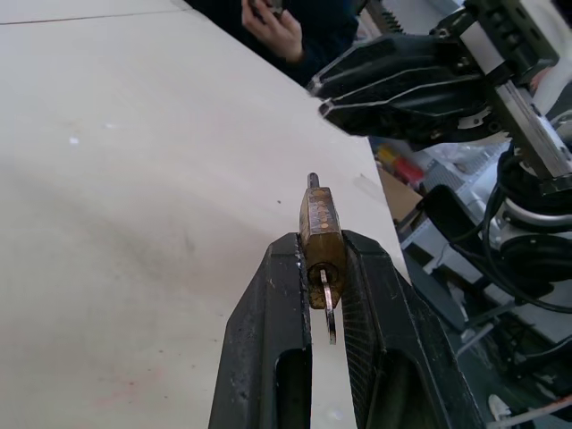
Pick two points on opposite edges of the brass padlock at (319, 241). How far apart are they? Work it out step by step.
Physical size ≈ 1.0 cm
Opposite edges: (301, 244), (342, 238)
Apparent size = √((342 − 301)² + (244 − 238)²) = 41 px
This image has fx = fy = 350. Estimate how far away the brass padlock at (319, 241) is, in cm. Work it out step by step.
Depth = focal length × physical size / apparent size = 350 × 1.0 / 41 = 8.5 cm
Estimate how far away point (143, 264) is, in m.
0.171
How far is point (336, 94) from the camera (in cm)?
10.9
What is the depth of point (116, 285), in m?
0.155
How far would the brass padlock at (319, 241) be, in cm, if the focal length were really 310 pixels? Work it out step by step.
Depth = focal length × physical size / apparent size = 310 × 1.0 / 41 = 7.6 cm
